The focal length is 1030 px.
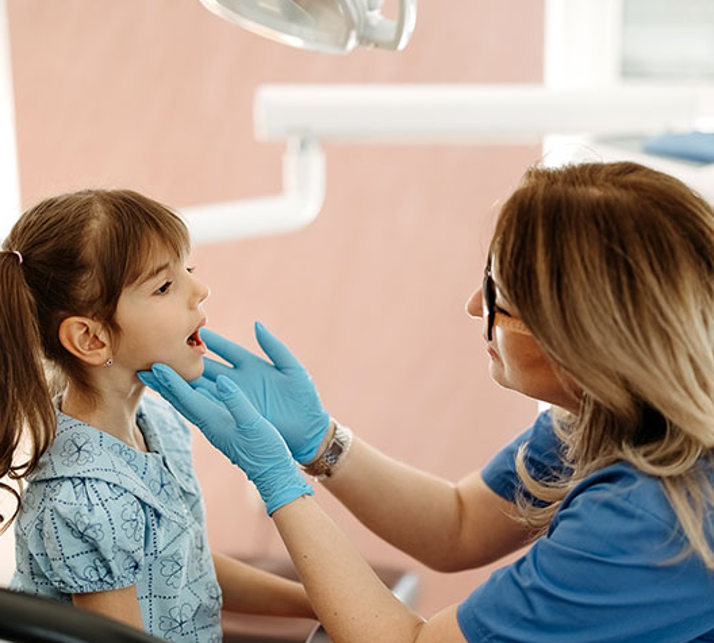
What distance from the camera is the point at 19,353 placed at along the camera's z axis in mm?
1162

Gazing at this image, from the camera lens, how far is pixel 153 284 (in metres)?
1.22

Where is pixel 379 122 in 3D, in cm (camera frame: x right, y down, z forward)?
(4, -32, 164)

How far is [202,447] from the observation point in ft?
9.45

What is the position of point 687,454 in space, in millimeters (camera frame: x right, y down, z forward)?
(330, 133, 1027)

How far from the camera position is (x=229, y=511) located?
114 inches

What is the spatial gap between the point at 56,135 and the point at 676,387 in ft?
7.13

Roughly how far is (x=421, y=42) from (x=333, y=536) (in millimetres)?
1693

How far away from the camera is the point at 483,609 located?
105cm

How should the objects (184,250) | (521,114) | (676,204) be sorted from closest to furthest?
(676,204) < (184,250) < (521,114)

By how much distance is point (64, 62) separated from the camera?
2750mm

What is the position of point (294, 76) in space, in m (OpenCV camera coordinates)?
(-0.16, -0.63, 2.65)

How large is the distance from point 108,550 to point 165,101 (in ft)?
5.97

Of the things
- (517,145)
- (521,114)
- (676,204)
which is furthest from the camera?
(517,145)

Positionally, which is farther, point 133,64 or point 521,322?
point 133,64

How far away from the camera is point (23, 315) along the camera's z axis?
1.16m

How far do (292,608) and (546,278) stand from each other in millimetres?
675

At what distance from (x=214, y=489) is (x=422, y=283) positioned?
32.5 inches

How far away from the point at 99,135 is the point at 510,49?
1109mm

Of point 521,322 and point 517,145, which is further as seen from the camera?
point 517,145

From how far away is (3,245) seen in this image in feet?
3.98

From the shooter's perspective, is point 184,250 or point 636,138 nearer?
point 184,250

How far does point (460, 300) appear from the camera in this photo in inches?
106
